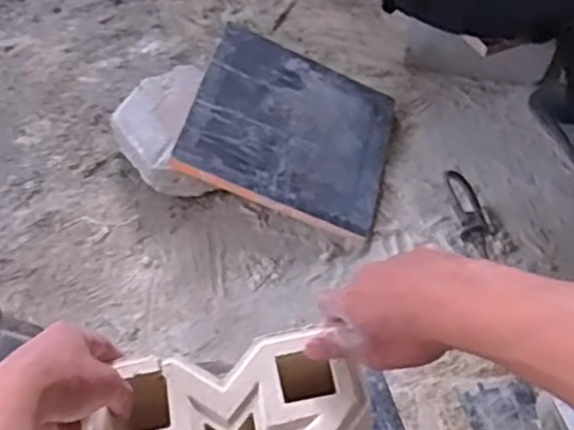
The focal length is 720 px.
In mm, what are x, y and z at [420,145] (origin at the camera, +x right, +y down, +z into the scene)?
(178, -91, 963)

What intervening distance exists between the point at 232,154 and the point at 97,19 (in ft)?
1.593

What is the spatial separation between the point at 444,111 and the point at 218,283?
410 millimetres

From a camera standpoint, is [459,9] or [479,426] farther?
[459,9]

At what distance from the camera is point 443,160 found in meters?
0.945

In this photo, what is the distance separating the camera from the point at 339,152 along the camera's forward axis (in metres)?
0.910

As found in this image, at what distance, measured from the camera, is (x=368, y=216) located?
86.9 centimetres

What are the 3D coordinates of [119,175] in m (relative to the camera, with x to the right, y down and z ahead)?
(-0.218, -0.050, 0.935)

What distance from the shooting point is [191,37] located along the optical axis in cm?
113.5

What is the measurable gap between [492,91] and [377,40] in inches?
7.94

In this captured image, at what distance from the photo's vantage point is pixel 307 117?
0.924 metres

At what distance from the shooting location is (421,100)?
1.022m

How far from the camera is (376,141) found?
0.941 metres

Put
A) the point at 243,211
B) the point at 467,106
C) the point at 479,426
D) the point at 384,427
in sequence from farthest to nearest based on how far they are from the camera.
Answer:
the point at 467,106
the point at 243,211
the point at 479,426
the point at 384,427

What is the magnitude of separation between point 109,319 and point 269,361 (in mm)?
339

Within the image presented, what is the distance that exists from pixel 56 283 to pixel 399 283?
0.519 m

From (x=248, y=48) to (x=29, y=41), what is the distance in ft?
1.351

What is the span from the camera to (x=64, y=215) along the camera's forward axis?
0.904 m

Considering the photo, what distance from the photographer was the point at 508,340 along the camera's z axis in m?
0.352

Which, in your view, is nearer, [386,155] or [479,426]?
[479,426]

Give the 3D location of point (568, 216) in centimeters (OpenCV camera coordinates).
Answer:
(34.2, 0.2, 87.7)

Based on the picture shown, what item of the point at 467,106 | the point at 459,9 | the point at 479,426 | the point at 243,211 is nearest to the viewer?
the point at 479,426

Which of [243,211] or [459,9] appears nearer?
[459,9]
